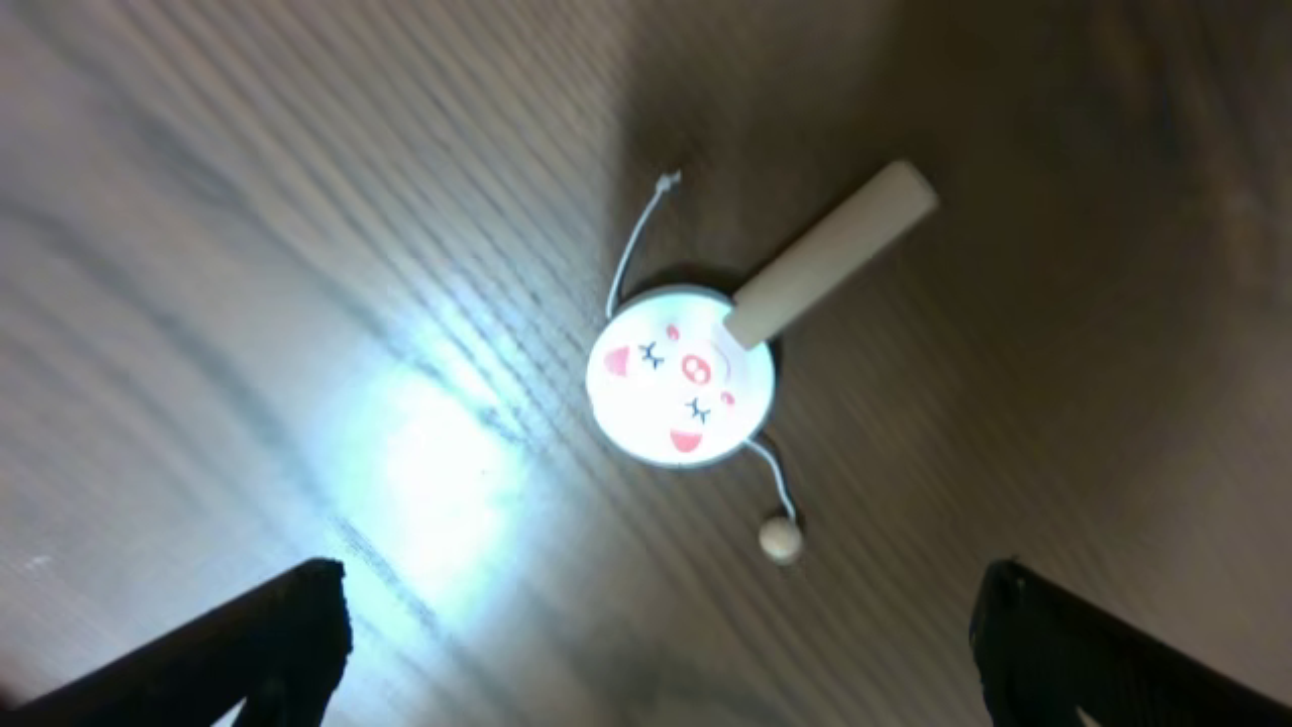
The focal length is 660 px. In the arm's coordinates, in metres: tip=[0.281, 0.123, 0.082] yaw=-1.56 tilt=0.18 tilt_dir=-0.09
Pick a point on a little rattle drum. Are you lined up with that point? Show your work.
Little rattle drum: at (679, 362)
Going straight down, the gripper lands at: (641, 402)
Offset right in the picture ≈ 0.010 m
Offset up in the picture ≈ 0.012 m
Picture right, in the arm's axes = (cos(yaw), sin(yaw)) = (cos(-1.56), sin(-1.56)) = (0.011, -1.000)
Picture up, in the arm's axes = (-sin(yaw), cos(yaw)) = (1.000, 0.011)
Move = offset right × picture right + offset up × picture up = 0.010 × (0.011, -1.000) + 0.012 × (1.000, 0.011) = (0.012, -0.010) m
Target = tip + move = (0.281, 0.123) + (0.012, -0.010) = (0.293, 0.113) m
Distance to move = √(0.012² + (-0.010)²) = 0.016 m
Lined up (within 0.02 m)? 0.016 < 0.02, so yes
